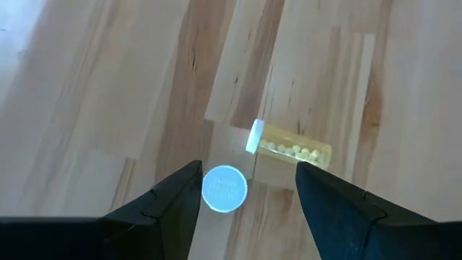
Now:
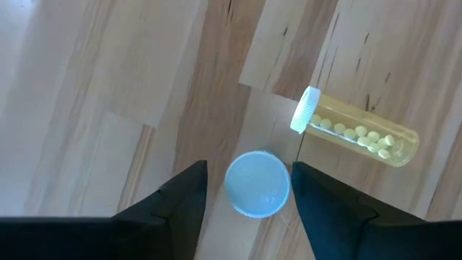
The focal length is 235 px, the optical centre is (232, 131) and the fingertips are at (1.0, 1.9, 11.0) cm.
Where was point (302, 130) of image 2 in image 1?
[254, 151]
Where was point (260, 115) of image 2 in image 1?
[223, 142]
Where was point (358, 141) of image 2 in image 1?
[295, 156]
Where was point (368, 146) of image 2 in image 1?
[303, 159]
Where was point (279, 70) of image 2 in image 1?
[234, 108]
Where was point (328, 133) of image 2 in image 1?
[274, 152]
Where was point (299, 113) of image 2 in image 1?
[251, 138]
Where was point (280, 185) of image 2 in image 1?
[241, 188]
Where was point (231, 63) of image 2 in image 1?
[197, 105]
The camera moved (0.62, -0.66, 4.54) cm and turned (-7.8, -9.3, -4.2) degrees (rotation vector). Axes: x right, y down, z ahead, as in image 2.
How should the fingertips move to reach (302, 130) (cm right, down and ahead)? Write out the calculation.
In image 1: (254, 151)
Lens distortion: small
Corrected for the turn = (254, 151) rotated by (7.8, 9.3, 4.2) degrees = (293, 122)
Shift in x = 293 − 302 = -9 px, too small to triangulate
Depth ≈ 14.8 cm
Right of the camera = (x − centre x) × depth ÷ focal length = (302 − 232) × 14.8 ÷ 235 = 4.4 cm
Down from the camera = (y − centre y) × depth ÷ focal length = (130 − 131) × 14.8 ÷ 235 = -0.1 cm
From the fingertips = (right, down, depth) − fingertips = (4.4, -0.1, 14.8) − (1.0, 1.9, 11.0) = (3.4, -2.0, 3.8) cm
If I closed now, would that point be between the fingertips? no
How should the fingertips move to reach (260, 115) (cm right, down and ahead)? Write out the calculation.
In image 1: (223, 142)
Lens distortion: small
Corrected for the turn = (223, 142) rotated by (7.8, 9.3, 4.2) degrees = (262, 111)
Shift in y = 111 − 115 = -4 px, too small to triangulate
Depth ≈ 16.1 cm
Right of the camera = (x − centre x) × depth ÷ focal length = (260 − 232) × 16.1 ÷ 235 = 1.9 cm
Down from the camera = (y − centre y) × depth ÷ focal length = (115 − 131) × 16.1 ÷ 235 = -1.1 cm
From the fingertips = (right, down, depth) − fingertips = (1.9, -1.1, 16.1) − (1.0, 1.9, 11.0) = (0.9, -3.0, 5.1) cm
If I closed now, would that point be between the fingertips? no
